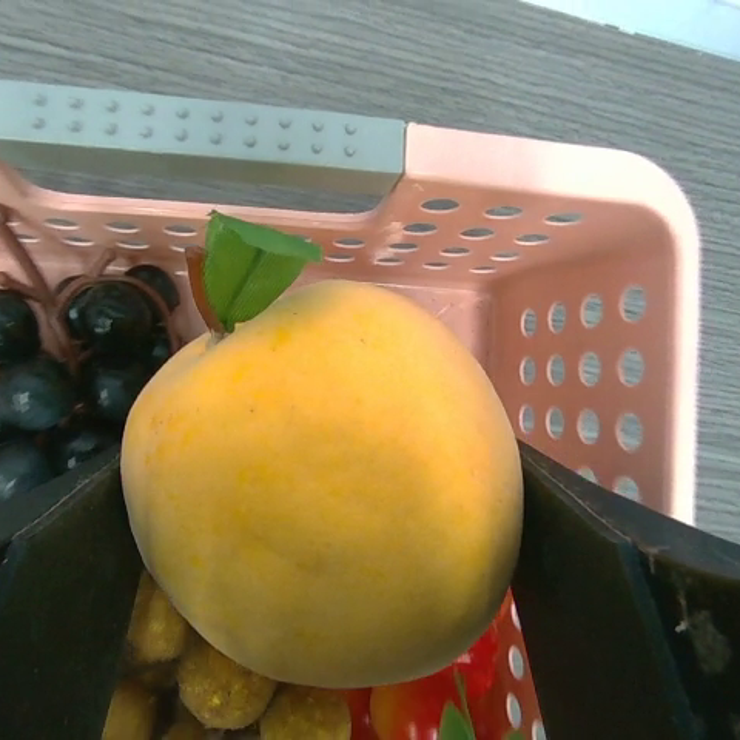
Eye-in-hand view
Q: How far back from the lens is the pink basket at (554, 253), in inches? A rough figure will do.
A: 6 inches
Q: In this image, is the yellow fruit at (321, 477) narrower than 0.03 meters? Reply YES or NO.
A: NO
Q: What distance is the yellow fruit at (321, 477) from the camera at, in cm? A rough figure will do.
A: 9 centimeters
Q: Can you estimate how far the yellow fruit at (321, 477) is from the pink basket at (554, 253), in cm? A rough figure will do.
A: 10 centimeters
